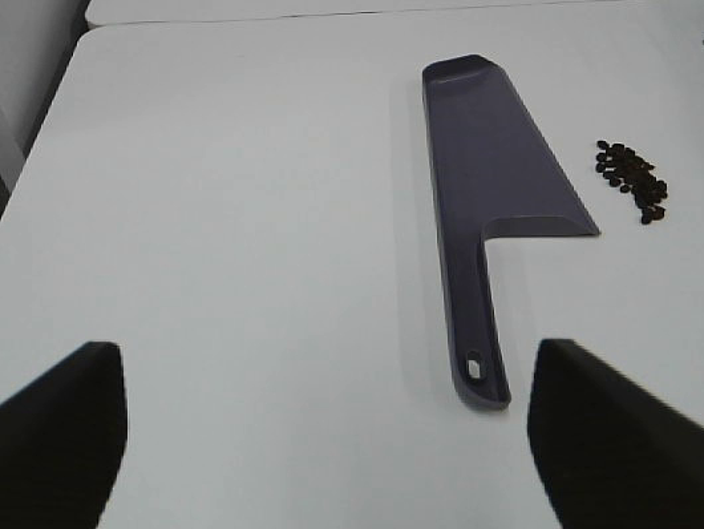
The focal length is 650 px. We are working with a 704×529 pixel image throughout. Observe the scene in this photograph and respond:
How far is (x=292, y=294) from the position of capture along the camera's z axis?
0.455 m

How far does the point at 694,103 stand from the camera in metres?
0.582

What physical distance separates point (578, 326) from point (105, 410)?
37.9 centimetres

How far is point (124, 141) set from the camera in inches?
21.84

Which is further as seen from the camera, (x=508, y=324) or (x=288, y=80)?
(x=288, y=80)

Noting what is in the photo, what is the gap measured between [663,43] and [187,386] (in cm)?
54.4

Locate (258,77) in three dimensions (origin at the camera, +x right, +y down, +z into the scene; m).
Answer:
(-0.089, -0.177, 0.608)

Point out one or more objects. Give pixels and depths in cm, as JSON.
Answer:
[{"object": "dustpan", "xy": [490, 190], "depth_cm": 51.3}, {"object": "beans", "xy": [632, 177], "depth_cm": 52.6}]

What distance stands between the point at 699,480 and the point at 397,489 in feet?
1.019

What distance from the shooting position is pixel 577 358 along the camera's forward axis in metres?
0.112

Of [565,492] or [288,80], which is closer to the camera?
[565,492]

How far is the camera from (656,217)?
499 mm

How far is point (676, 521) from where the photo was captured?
0.081 metres

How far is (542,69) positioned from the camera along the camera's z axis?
613 mm

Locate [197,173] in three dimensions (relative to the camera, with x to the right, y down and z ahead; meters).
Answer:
(-0.127, -0.075, 0.530)

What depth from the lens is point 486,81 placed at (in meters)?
0.598

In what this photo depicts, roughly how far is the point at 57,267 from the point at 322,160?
0.219 metres

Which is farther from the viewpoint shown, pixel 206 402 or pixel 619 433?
pixel 206 402
